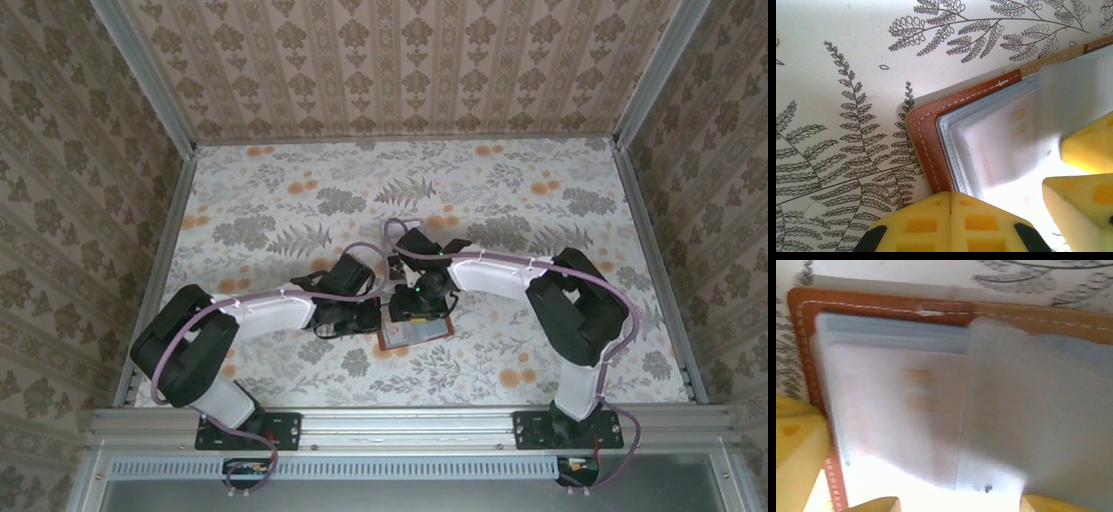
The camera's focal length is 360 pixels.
### What's the lateral misalignment of the card holder at pixel (807, 353) relative to the jaws? Roughly is fine. Reply in plain English.
The side-to-side move that centers the gripper on the card holder at pixel (807, 353) is 5 cm left.

### Is the gripper more to the left than the pale credit card at pixel (905, 407) is? (Y/N)
N.

### From the tips of the fingers, how far forward along the approach axis is the card holder at pixel (807, 353)? Roughly is fine. Reply in plain English.
The forward offset of the card holder at pixel (807, 353) from the gripper's fingertips along the approach axis is 4 cm.

### What is the depth value of the pale credit card at pixel (905, 407)? Roughly is fine. Reply in plain English.
From the look of it, the pale credit card at pixel (905, 407) is 10 cm from the camera.

